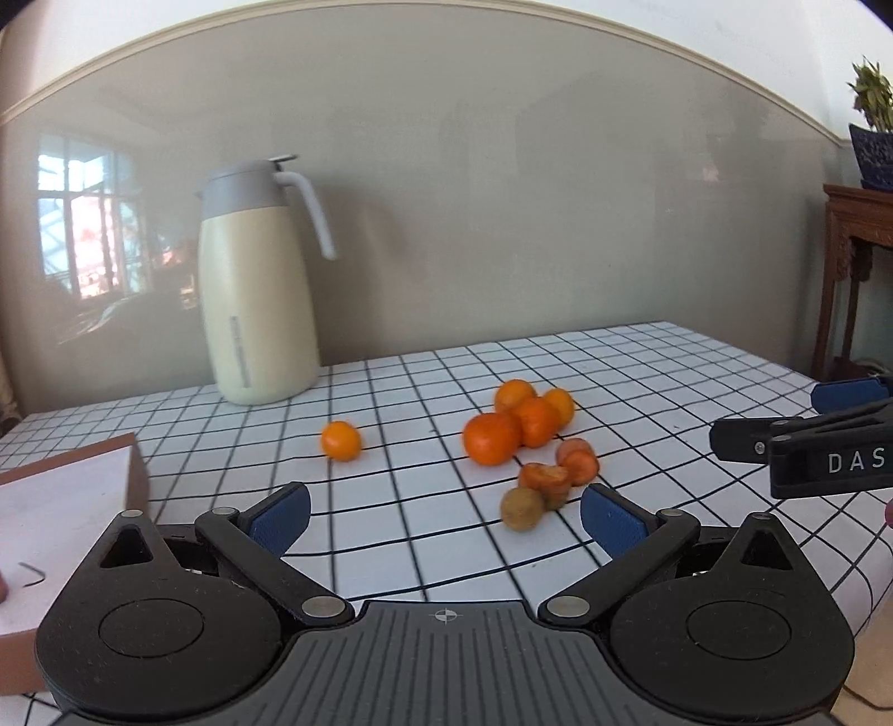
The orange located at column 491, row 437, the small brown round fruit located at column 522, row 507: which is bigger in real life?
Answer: the orange
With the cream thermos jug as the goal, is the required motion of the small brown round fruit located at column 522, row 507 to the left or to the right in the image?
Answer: left
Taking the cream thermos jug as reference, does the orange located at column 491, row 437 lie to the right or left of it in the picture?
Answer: right
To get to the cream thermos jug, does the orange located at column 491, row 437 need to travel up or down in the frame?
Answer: up
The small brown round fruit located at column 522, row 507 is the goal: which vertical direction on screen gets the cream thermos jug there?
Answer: down
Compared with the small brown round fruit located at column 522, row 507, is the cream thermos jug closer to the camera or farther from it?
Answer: farther
